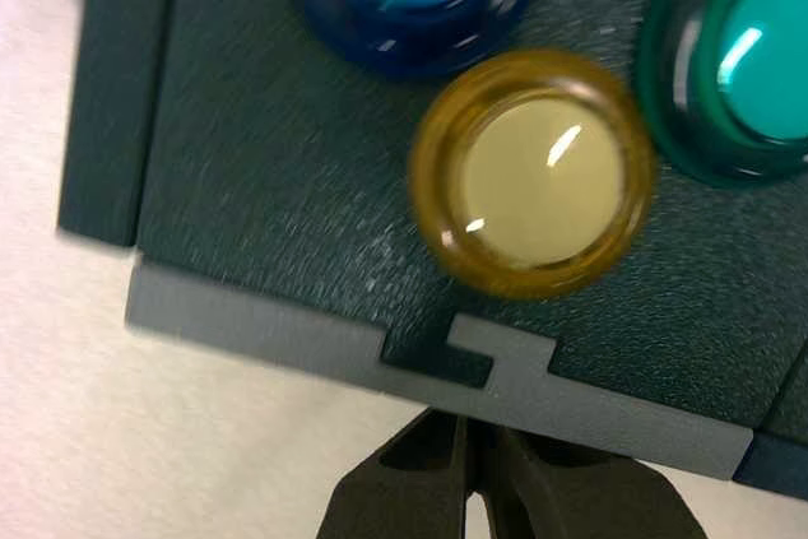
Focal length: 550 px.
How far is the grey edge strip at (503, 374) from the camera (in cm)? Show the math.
True size ≈ 9.9 cm
Endpoints: (133, 276), (752, 441)
Size in pixels = √((752 − 133)² + (441 − 276)²) = 641 px
Distance from the camera = focal length × true size / size in pixels = 550 × 9.9 / 641 = 8.5 cm
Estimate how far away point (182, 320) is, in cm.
8.3
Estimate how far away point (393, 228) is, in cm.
7.9
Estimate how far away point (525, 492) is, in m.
0.088
